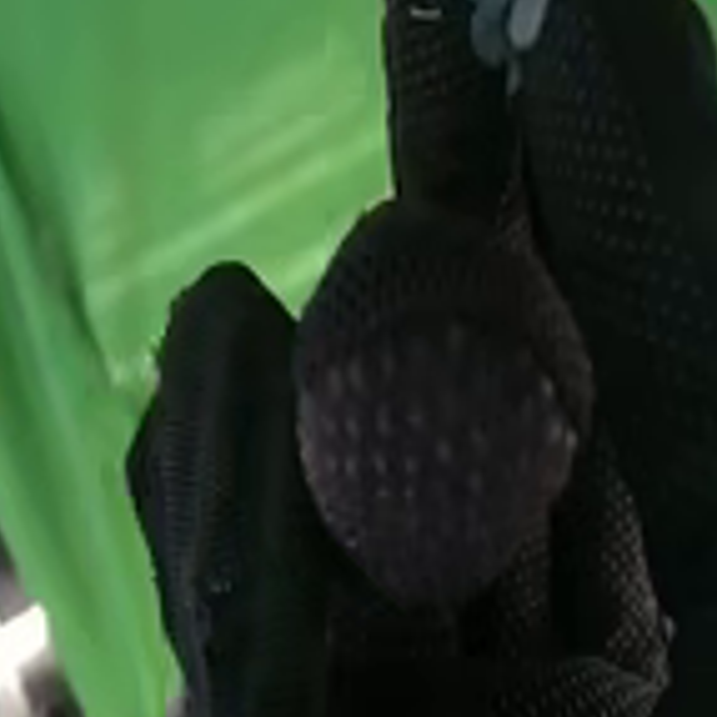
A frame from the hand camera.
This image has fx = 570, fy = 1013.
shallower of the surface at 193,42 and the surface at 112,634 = The surface at 193,42
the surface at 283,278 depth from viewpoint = 134 cm
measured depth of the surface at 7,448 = 133 cm
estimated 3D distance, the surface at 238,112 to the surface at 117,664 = 88 cm
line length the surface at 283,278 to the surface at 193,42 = 34 cm
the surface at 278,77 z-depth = 122 cm
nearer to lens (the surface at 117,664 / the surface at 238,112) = The surface at 238,112
